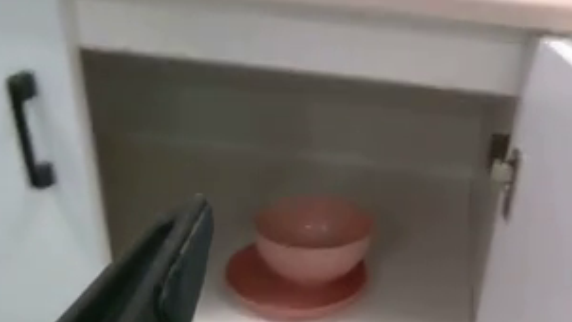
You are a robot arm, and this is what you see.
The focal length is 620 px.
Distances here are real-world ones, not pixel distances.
pixel column 27, row 23 / pixel column 201, row 35 distance - 5.5 in
distance camera to pixel column 201, row 35 - 19.9 in
nearer the camera, pixel column 328, row 228 or pixel column 114, row 319 - pixel column 114, row 319
